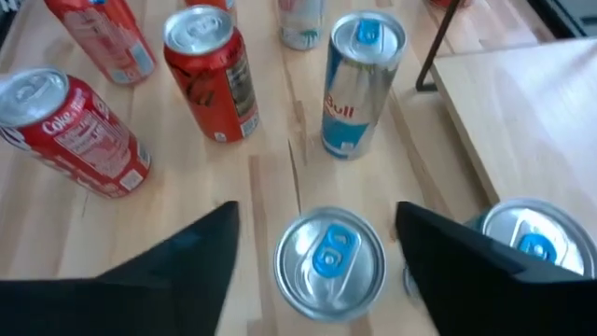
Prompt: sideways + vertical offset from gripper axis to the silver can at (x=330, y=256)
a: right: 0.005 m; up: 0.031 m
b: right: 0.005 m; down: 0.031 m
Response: b

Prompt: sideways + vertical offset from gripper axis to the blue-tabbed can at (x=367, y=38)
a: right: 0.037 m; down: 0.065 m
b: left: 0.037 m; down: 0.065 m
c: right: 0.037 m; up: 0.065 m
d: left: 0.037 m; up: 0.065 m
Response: c

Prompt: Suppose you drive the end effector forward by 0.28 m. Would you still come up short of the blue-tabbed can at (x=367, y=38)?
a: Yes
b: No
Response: b

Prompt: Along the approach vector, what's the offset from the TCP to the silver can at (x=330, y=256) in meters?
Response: 0.020 m

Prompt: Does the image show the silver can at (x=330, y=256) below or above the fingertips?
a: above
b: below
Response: b

